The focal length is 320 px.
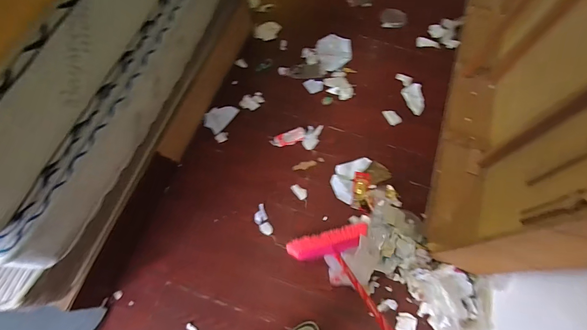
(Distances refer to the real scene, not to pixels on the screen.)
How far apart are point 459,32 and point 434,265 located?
125.2 cm

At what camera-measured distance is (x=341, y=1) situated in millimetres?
1795

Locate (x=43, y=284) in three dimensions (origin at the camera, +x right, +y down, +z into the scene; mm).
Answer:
(-733, 350, 927)

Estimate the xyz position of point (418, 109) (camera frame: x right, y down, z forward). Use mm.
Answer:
(631, -281, 1589)

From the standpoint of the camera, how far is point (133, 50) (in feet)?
2.890

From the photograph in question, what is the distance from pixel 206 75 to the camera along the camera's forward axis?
1.464 metres

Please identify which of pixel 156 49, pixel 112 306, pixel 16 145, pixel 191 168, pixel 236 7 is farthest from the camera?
pixel 236 7

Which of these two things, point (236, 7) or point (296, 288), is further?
point (236, 7)

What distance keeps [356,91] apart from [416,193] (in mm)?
587

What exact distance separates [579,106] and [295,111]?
104.9cm

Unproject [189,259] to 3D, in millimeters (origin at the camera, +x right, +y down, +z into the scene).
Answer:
(-425, 386, 1295)

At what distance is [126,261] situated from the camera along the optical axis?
1.218 m

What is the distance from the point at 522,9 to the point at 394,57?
1.964 feet

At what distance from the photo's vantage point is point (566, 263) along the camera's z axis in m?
0.844

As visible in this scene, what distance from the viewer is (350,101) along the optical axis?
5.195 ft

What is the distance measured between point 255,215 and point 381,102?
0.830 metres

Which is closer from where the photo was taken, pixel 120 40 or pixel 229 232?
pixel 120 40

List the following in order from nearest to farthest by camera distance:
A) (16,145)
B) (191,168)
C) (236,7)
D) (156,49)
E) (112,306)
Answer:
(16,145) < (156,49) < (112,306) < (191,168) < (236,7)

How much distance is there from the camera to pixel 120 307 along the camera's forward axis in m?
1.208

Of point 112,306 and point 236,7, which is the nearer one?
point 112,306

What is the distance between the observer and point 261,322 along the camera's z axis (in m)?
1.221

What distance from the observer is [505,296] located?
3.575 feet

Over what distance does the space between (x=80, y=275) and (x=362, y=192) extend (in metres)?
1.096
